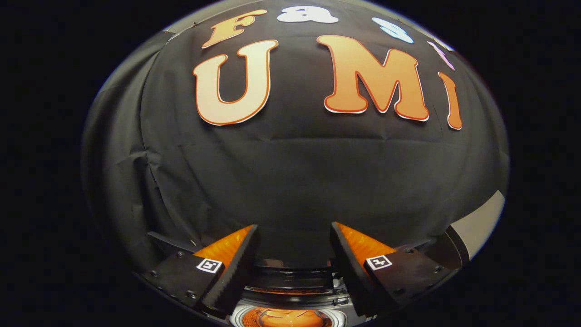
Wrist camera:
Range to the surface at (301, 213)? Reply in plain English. Looks like 51.3 cm.
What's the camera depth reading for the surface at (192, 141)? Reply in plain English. I'd estimate 46.5 cm.
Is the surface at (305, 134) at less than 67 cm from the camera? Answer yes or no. yes
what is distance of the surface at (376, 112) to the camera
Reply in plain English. 35.6 cm from the camera.
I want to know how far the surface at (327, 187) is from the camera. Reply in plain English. Depth: 46.5 cm.
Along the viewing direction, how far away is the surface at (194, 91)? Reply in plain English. I'd say 38.1 cm.
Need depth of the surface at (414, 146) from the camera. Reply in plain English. It's about 37.9 cm away.
